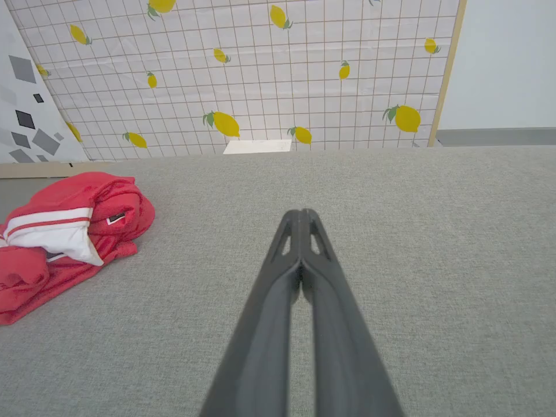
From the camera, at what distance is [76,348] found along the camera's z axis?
0.735ft

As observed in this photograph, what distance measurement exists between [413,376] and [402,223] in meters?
0.142

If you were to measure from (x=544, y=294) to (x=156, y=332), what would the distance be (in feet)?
1.007

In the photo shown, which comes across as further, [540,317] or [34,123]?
[34,123]

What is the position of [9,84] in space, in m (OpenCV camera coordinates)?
(-0.901, -0.416, 0.923)

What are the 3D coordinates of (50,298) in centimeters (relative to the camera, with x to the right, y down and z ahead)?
(-20.7, 8.2, 26.1)

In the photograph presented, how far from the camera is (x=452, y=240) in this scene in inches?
10.19

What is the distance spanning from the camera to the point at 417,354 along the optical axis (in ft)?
0.624

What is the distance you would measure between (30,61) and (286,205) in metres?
1.057

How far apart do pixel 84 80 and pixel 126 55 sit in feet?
0.611

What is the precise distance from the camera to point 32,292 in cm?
25.1

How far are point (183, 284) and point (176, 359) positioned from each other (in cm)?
6.3

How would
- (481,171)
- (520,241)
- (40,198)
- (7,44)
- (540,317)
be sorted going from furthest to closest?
(7,44), (481,171), (40,198), (520,241), (540,317)

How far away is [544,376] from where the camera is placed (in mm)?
170

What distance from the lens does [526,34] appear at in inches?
32.12

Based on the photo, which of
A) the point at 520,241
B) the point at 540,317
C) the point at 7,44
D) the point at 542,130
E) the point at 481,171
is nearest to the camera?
the point at 540,317

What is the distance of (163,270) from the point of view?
27.0 centimetres

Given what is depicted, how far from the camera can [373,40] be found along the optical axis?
28.69 inches

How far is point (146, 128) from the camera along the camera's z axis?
0.976 m

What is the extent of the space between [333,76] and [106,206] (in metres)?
0.729

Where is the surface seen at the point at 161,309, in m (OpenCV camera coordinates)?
(-0.096, 0.084, 0.240)

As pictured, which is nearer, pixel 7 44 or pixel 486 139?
pixel 7 44
